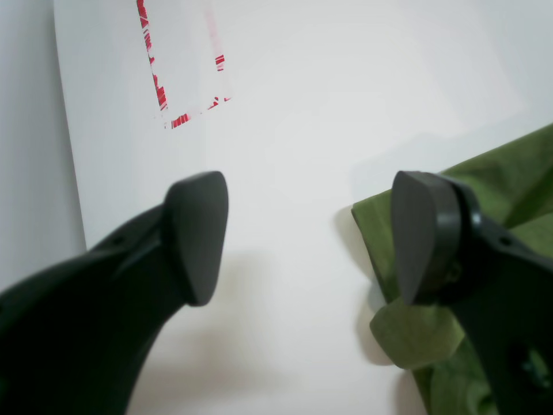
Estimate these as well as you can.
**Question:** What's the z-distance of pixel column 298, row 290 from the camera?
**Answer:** I'd estimate 23.7 cm.

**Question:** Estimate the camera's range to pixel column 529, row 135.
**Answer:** Roughly 16.3 cm from the viewpoint.

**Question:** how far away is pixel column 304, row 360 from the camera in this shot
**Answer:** About 23.2 cm.

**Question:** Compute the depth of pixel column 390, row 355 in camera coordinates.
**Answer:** The camera is 18.7 cm from pixel column 390, row 355.

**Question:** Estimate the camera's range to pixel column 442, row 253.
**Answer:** Roughly 7.4 cm from the viewpoint.

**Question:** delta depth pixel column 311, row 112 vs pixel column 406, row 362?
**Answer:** My estimate is 6.1 cm.

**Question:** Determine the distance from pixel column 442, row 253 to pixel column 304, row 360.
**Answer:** ~18.9 cm

